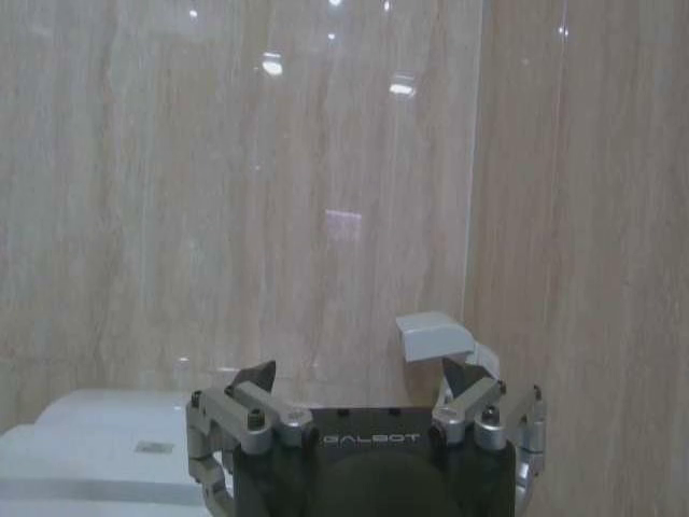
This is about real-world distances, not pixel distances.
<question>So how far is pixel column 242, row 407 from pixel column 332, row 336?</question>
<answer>50 cm</answer>
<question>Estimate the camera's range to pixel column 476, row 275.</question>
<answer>62 cm</answer>
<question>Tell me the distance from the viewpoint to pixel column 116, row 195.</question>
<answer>61 cm</answer>
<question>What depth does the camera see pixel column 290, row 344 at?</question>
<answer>63 cm</answer>
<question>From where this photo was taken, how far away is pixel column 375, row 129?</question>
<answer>64 cm</answer>
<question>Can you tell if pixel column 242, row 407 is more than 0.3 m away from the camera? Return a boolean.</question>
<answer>False</answer>
